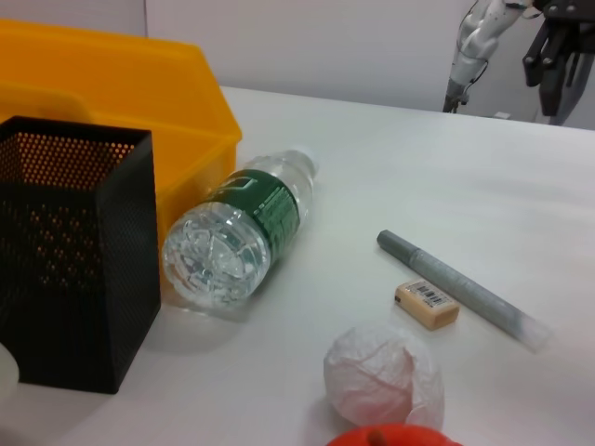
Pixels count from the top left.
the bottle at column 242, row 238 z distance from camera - 31.3 centimetres
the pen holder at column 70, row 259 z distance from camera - 23.9 centimetres
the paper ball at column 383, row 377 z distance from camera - 24.5 centimetres
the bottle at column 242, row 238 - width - 6.0 centimetres
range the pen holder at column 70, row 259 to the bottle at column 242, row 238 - 9.9 centimetres
